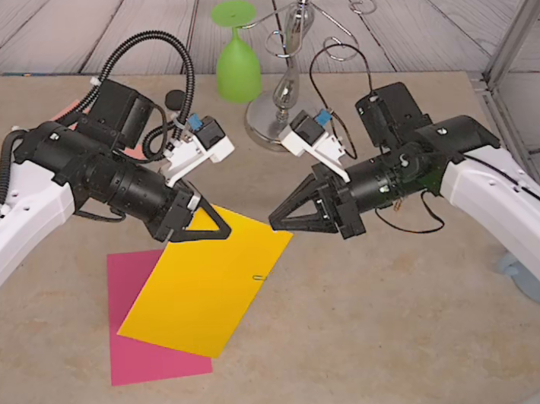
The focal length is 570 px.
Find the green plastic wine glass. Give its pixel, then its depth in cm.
(238, 80), 101.6 cm
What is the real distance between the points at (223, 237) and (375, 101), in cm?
24.3
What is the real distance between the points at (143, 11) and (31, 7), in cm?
22.1
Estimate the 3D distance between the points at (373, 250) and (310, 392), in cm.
26.3
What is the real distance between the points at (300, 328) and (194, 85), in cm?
46.5
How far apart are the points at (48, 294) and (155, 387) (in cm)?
22.9
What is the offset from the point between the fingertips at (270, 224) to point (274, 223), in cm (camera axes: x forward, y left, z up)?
-0.6, -0.4, 0.2
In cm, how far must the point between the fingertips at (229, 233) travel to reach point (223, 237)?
1.0
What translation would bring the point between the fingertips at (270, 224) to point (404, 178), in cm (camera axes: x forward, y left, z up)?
-8.7, -13.3, 6.5
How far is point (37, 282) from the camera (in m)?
0.934
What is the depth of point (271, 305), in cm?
90.8
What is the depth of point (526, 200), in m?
0.520
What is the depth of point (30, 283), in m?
0.936
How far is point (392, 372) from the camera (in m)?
0.841
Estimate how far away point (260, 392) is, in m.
0.827
